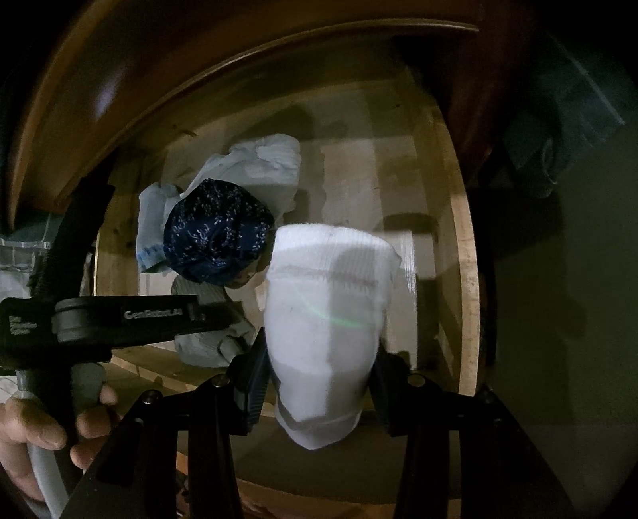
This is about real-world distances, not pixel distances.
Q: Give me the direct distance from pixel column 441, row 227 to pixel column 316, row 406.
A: approximately 12.5 cm
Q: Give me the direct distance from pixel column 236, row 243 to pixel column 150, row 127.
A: approximately 22.1 cm
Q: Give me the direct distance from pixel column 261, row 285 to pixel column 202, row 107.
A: approximately 21.1 cm
